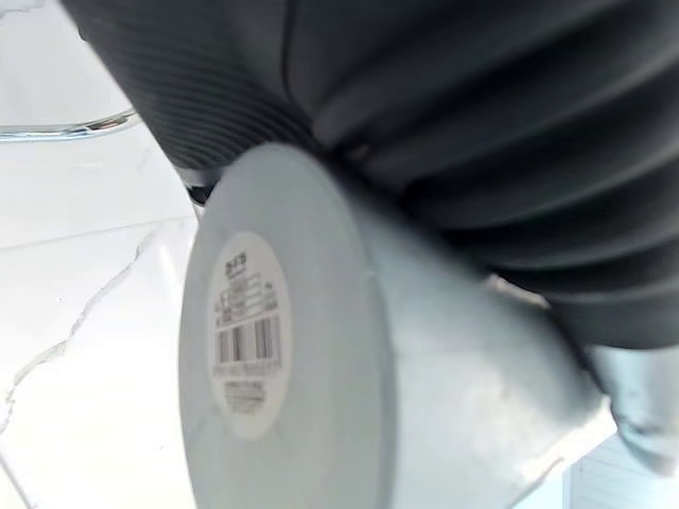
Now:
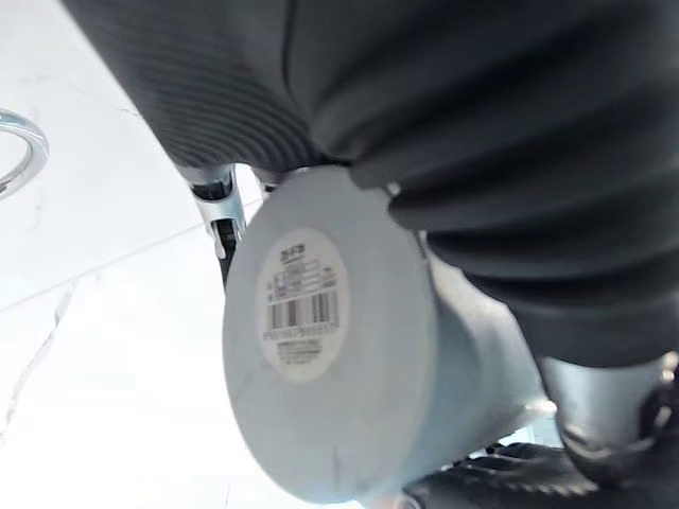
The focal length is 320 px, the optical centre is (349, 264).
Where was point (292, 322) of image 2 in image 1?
moved
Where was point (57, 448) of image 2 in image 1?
[104, 369]
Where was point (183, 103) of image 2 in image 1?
on the gripper
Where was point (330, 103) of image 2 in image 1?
on the gripper
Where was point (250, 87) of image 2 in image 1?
on the gripper
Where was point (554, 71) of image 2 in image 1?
on the gripper
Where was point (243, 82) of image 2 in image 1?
on the gripper
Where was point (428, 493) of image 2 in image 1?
out of view
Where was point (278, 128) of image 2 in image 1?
on the gripper
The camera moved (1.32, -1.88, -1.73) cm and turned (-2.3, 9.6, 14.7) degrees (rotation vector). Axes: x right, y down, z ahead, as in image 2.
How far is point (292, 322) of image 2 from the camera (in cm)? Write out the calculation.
Same point in image 1: it moved, so can't triangulate
Depth ≈ 8.3 cm
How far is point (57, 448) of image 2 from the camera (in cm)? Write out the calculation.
Same point in image 1: (104, 369)
Lens distortion: small
With the camera's turn undone = (104, 369) rotated by (2.3, -9.6, -14.7) degrees = (52, 443)
Shift in x = 52 - 57 = -5 px, too small to triangulate
Depth ≈ 45.0 cm
